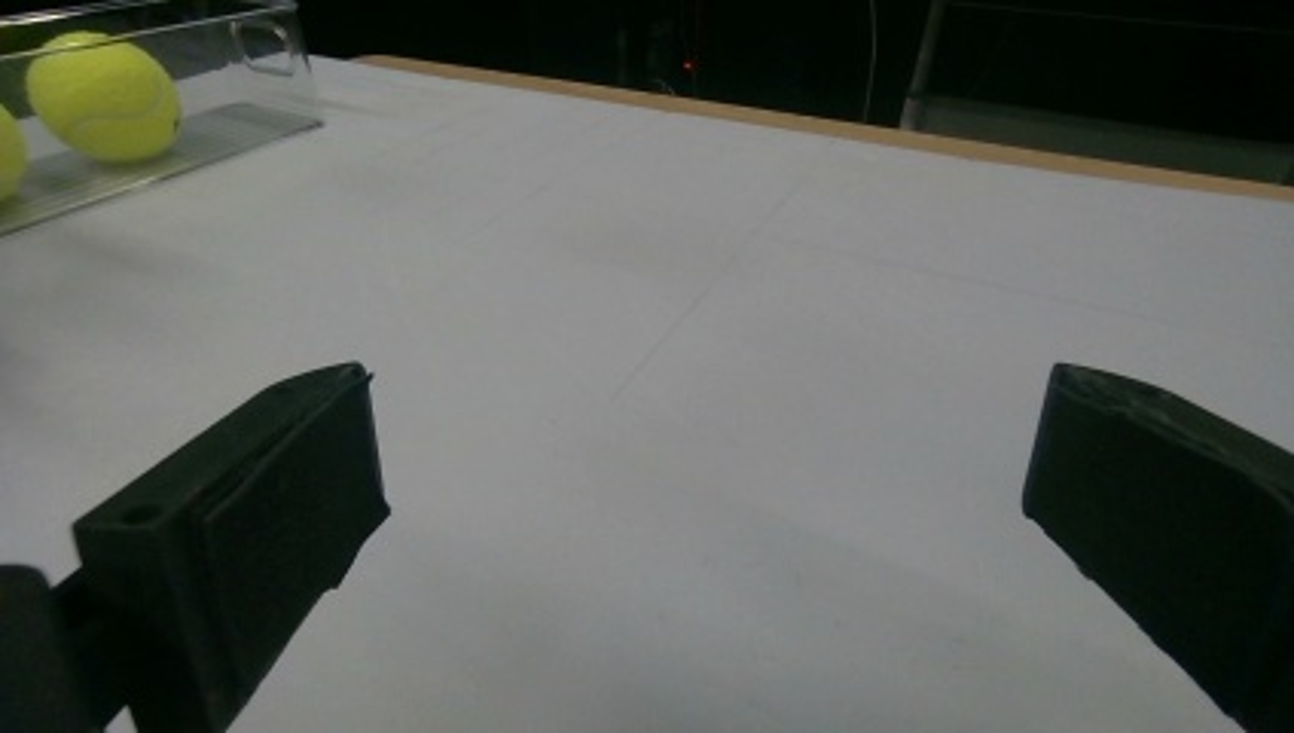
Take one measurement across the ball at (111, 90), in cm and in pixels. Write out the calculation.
Real size ≈ 6.0 cm
Edges: (67, 141), (145, 52)
Apparent size = sqrt((145 - 67)^2 + (141 - 52)^2) = 118 px
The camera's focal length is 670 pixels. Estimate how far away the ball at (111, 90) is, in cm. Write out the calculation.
Distance from the camera = focal length * real size / apparent size = 670 * 6.0 / 118 = 34.1 cm
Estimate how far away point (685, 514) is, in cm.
17.9
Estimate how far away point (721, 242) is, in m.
0.302
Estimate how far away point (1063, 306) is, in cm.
26.0
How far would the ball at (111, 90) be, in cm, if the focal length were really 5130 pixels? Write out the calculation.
Distance from the camera = focal length * real size / apparent size = 5130 * 6.0 / 118 = 260.8 cm
